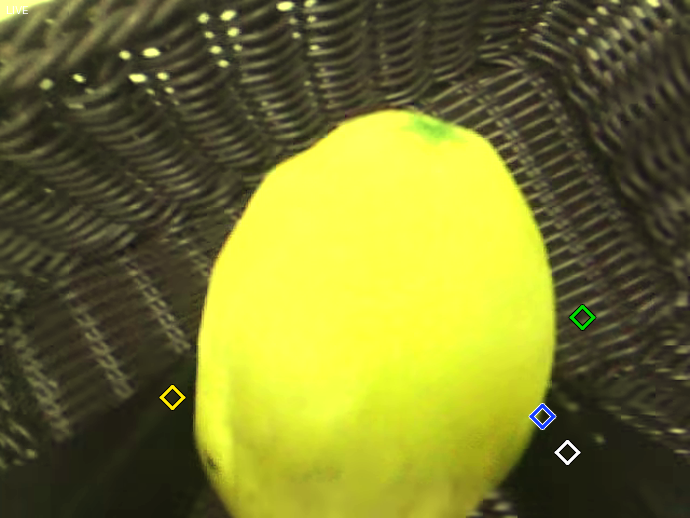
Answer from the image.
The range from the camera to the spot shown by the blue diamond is 0.093 meters.
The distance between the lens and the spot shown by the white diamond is 0.086 meters.
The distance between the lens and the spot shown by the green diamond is 0.208 meters.
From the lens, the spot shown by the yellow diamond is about 0.093 meters away.
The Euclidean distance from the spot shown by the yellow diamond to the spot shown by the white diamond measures 0.067 meters.
